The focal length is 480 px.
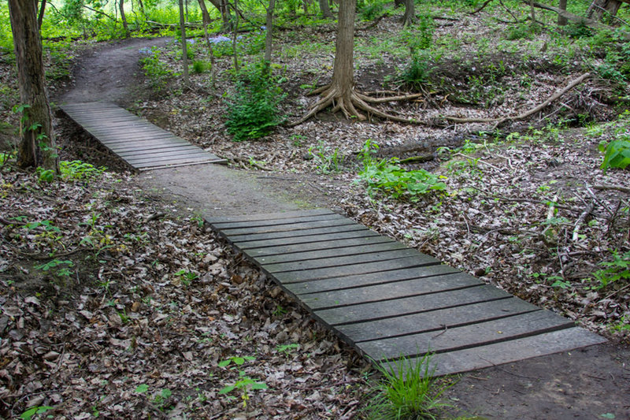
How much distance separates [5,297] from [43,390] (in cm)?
100

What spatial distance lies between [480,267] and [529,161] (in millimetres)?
4378

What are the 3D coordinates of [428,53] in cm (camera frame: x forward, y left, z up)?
(1449, -343, 470)

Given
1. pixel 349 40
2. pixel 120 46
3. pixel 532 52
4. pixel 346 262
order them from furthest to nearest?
pixel 120 46, pixel 532 52, pixel 349 40, pixel 346 262

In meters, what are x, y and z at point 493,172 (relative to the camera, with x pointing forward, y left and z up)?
(8.28, -3.07, 0.65)

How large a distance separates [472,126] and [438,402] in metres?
9.91

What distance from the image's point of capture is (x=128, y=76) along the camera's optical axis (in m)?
14.9

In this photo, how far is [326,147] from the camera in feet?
35.0

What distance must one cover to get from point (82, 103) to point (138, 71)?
292 centimetres

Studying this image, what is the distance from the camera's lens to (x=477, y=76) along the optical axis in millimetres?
13750

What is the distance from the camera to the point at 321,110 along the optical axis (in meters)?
12.0

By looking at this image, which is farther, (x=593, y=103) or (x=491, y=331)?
(x=593, y=103)

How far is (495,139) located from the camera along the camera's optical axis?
34.0ft

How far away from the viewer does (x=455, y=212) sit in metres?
6.60

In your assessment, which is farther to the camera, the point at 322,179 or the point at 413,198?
the point at 322,179

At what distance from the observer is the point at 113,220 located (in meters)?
5.76

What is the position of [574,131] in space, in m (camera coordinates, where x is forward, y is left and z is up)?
(10.67, -5.76, 1.75)

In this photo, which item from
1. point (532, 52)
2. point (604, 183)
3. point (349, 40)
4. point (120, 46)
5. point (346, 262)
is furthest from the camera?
point (120, 46)

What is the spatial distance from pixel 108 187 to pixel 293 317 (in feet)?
12.6

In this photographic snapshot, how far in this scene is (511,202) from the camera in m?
6.80

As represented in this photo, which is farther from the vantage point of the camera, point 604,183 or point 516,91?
point 516,91

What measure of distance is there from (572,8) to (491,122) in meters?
12.8

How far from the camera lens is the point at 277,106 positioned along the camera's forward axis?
477 inches
